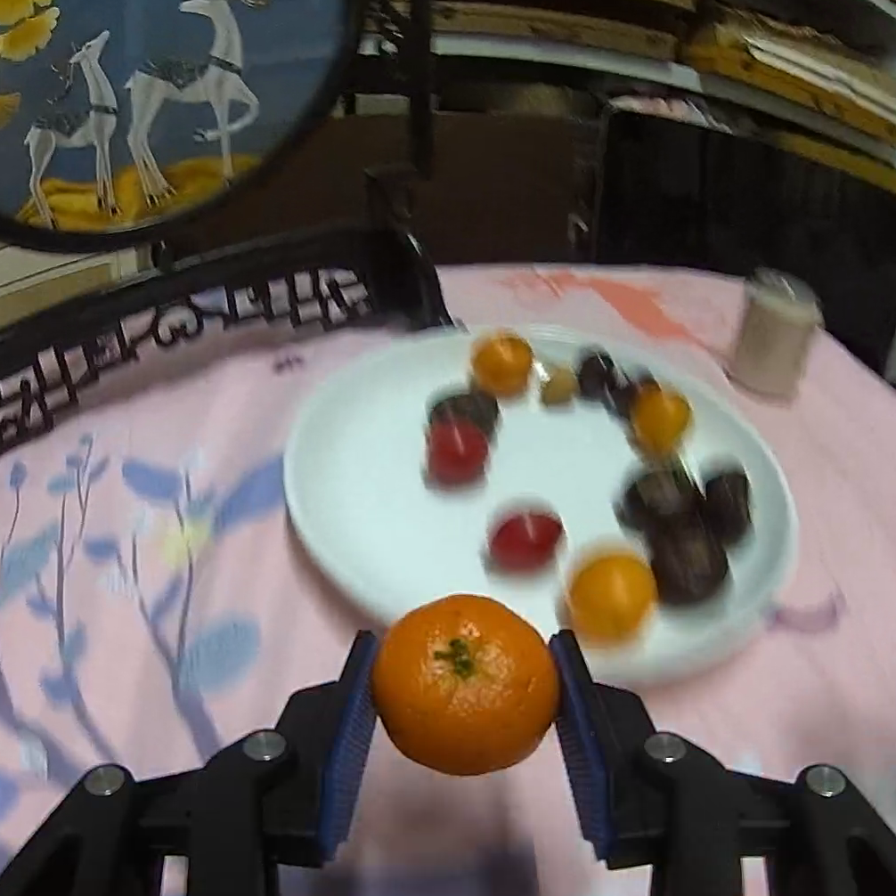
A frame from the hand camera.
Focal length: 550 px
Moving the pink floral cloth seen at 62,616 which way, right or left, would make it less off-centre in the picture?
A) left
B) right
-> B) right
If the image were flipped top to bottom before planning, on which side, left or right, would the pink floral cloth seen at 62,616 appear?
A) right
B) left
-> B) left
